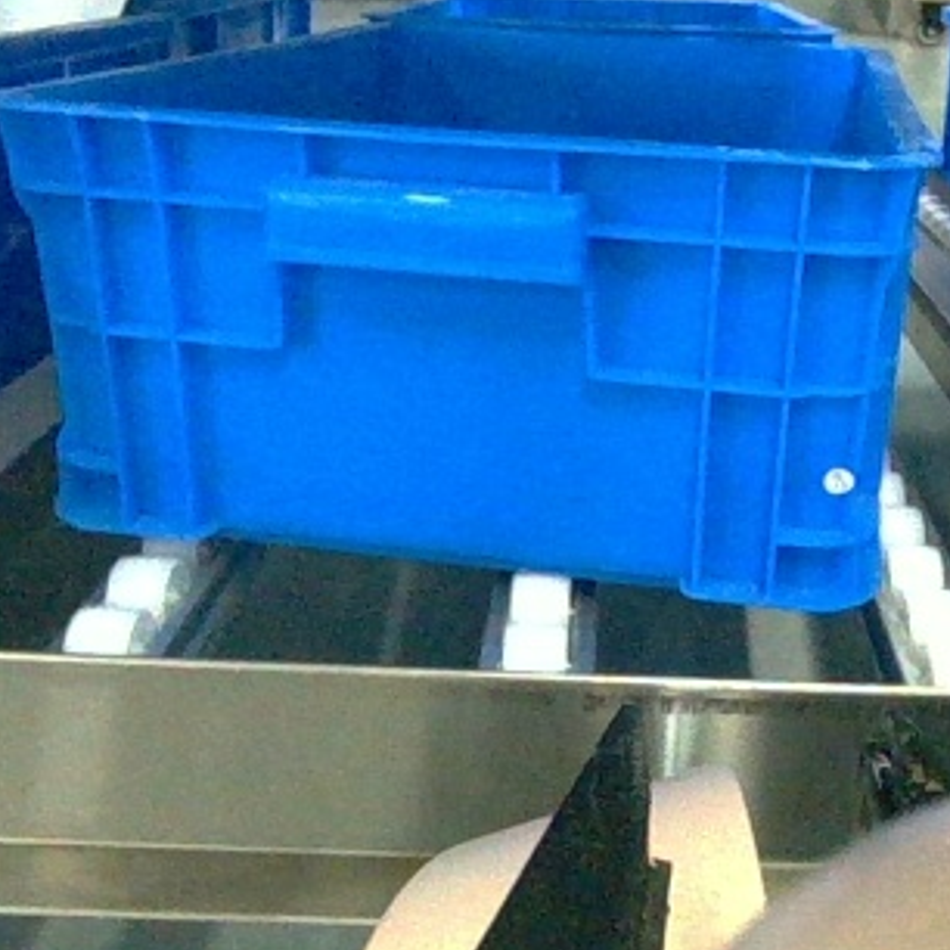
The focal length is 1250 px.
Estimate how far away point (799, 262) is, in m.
0.386
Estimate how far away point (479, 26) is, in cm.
81.5
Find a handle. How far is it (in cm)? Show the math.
Pixel: (324, 225)
Endpoints: (267, 220), (586, 241)
Span in pixels = sqrt((586 - 267)^2 + (241 - 220)^2) = 320 px
Actual span ≈ 10.3 cm
Depth = focal length * actual span / span in pixels = 1250 * 10.3 / 320 = 40.2 cm
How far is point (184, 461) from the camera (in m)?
0.442
